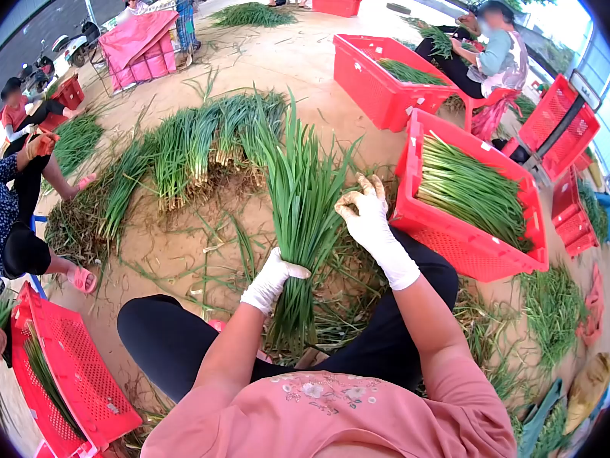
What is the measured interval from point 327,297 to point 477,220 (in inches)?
20.92

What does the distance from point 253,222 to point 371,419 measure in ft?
2.303

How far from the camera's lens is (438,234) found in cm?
61.0

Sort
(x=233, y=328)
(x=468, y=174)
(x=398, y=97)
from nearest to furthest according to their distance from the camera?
(x=233, y=328), (x=468, y=174), (x=398, y=97)

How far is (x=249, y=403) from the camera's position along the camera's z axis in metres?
0.210

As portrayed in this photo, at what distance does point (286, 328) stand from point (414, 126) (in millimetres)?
674

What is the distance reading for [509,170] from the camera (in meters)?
0.690

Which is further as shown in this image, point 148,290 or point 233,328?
point 148,290

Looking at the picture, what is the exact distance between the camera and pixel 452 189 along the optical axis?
0.585 metres

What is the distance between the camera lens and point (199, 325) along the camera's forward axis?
16.96 inches

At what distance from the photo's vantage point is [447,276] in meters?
0.425

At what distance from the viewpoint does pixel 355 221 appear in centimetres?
37.6

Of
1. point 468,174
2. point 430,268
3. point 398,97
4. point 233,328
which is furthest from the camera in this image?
point 398,97

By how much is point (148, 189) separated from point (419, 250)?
3.192ft

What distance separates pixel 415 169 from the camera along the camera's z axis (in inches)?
21.74

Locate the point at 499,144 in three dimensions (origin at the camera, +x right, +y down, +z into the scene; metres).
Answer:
(1.272, -0.542, 1.050)

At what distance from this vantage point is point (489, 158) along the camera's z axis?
66.6 cm

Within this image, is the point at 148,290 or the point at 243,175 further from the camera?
the point at 243,175

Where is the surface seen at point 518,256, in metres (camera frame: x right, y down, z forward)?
(0.658, 0.085, 0.489)

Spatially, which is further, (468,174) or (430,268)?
(468,174)

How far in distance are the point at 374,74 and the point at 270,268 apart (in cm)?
93.3

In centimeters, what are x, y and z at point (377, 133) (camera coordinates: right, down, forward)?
(35.5, -46.2, 104.2)

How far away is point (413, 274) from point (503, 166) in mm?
799
